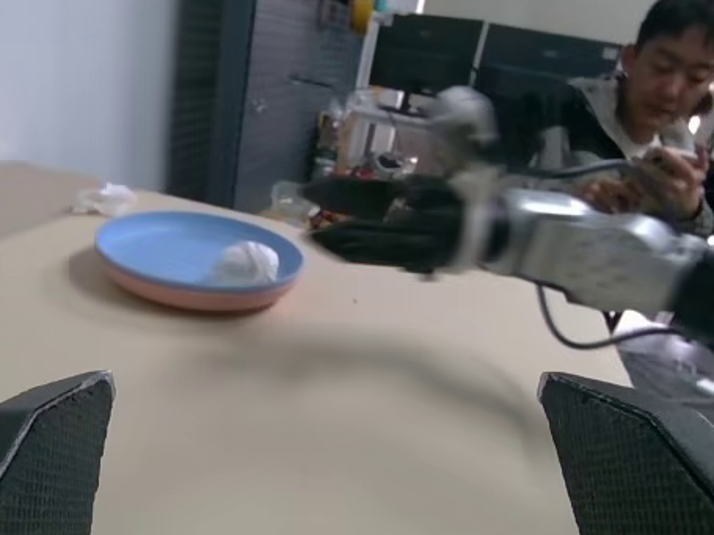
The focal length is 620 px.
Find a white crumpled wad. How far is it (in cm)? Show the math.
Location: (247, 262)
Opposite edges: (217, 262), (278, 262)
Apparent size = 278 - 217 = 61 px
Real size ≈ 5.5 cm
Distance = focal length × real size / apparent size = 620 × 5.5 / 61 = 55.9 cm
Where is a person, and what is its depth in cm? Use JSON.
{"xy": [677, 69], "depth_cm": 106.0}
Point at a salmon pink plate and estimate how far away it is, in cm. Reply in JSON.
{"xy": [195, 294], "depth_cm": 49.3}
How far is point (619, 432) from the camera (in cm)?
7.7
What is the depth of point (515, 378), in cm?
48.6
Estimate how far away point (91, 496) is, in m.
0.091
